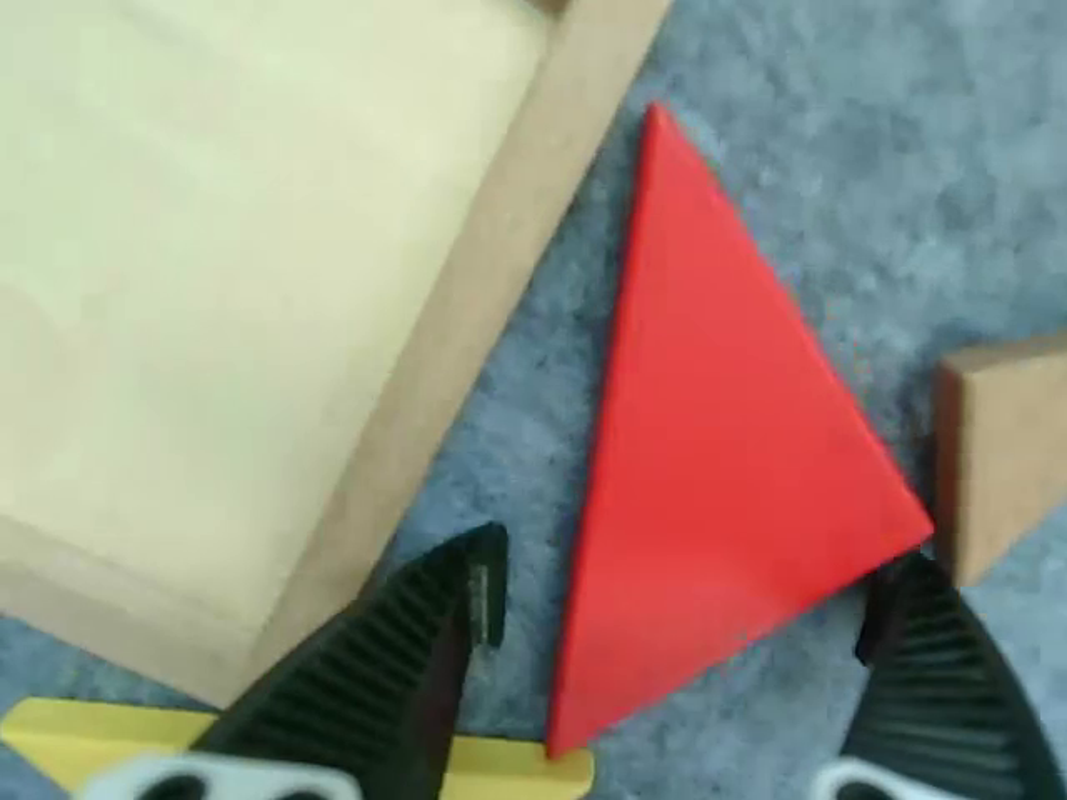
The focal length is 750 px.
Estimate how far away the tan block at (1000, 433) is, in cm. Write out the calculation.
True size ≈ 2.9 cm
Endpoints: (1000, 344), (1000, 555)
Size in pixels = 555 − 344 = 211 px
Depth = focal length × true size / size in pixels = 750 × 2.9 / 211 = 10.3 cm
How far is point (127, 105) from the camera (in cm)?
9.2
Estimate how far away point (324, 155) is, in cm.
9.4
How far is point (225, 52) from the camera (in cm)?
9.0
